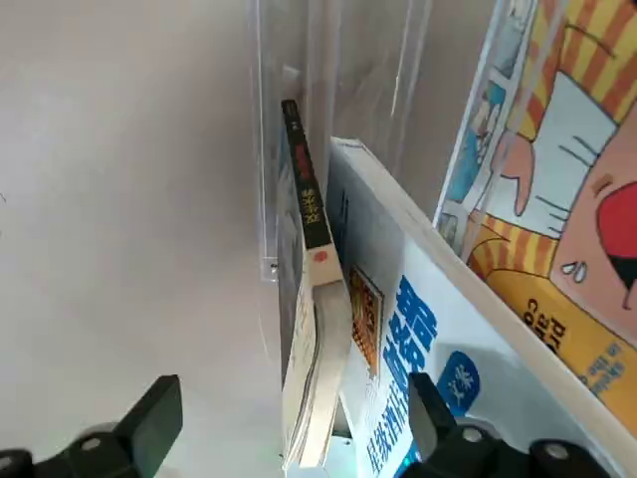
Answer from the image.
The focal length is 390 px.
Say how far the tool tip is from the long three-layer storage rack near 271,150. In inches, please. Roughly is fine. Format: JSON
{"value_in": 9}
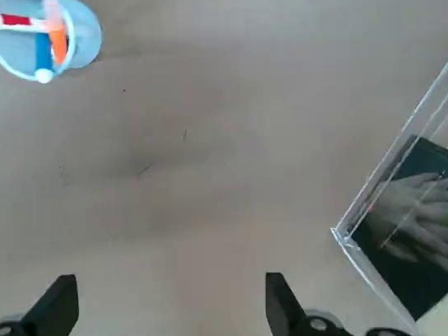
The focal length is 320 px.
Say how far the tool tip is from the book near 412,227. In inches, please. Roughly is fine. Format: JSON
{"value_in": 14}
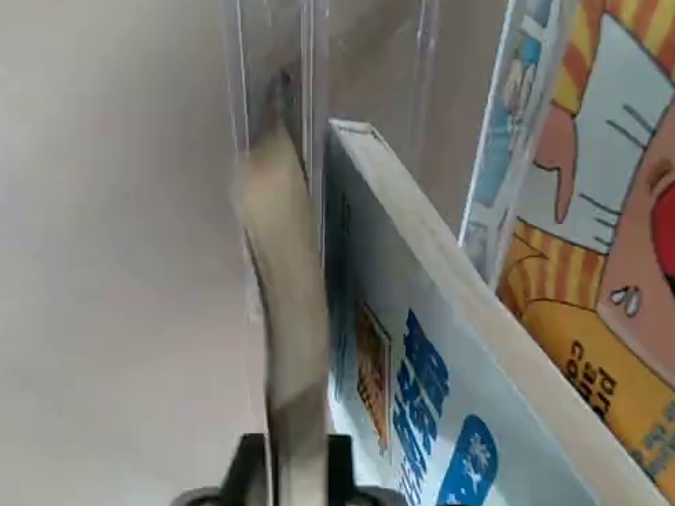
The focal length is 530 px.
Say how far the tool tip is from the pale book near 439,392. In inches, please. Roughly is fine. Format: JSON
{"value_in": 2}
